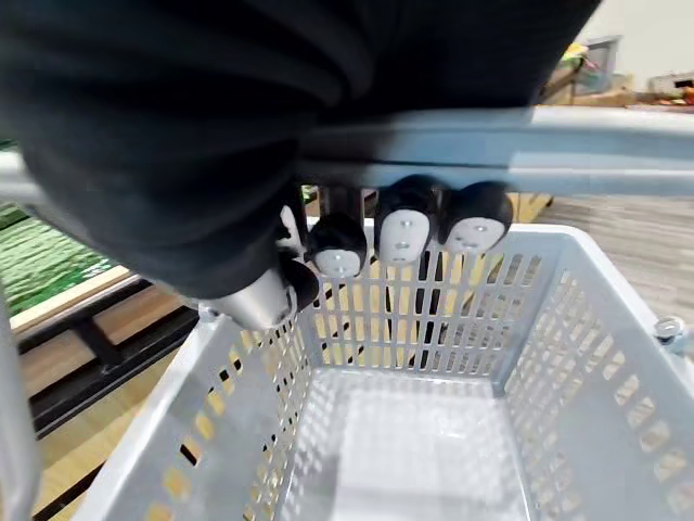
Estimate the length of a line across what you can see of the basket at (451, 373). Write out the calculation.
Real size: about 24.1 cm
Edges: (165, 373), (682, 373)
Size in pixels = 682 - 165 = 517 px
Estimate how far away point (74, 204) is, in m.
0.052
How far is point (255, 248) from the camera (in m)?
0.069
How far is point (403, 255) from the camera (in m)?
0.089
